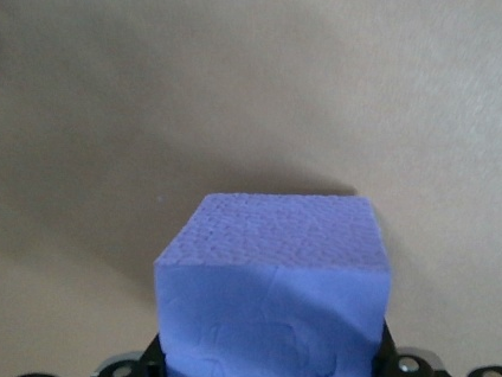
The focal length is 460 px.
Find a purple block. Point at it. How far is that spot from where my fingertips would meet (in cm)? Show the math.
Where the fingertips would meet: pixel (278, 320), depth ≈ 16.4 cm
Purple block: pixel (272, 282), depth ≈ 11.4 cm
Ahead = object depth − fingertip depth = 11.4 − 16.4 = -5.0 cm
Right of the fingertips ≈ 0.2 cm
Down from the fingertips ≈ -2.8 cm
Total distance = √(ahead² + right² + down²) = √((-5.0)² + 0.2² + (-2.8)²) = 5.7 cm
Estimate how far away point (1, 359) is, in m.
0.19
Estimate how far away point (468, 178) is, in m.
0.17
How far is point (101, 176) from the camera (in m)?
0.17
